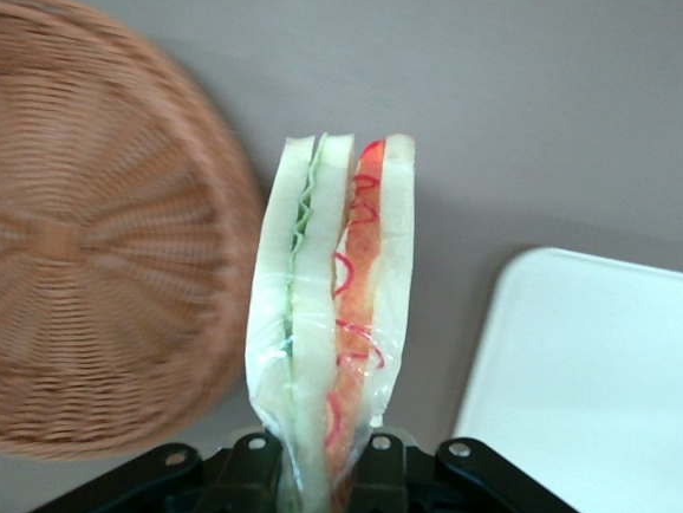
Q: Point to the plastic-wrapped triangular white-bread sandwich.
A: [331, 324]
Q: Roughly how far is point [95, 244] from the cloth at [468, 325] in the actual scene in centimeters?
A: I can't tell, because I don't see any cloth.
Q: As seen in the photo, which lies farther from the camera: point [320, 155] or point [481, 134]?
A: Point [481, 134], I'd say.
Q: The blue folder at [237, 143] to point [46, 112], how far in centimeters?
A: I can't tell, because I don't see any blue folder.
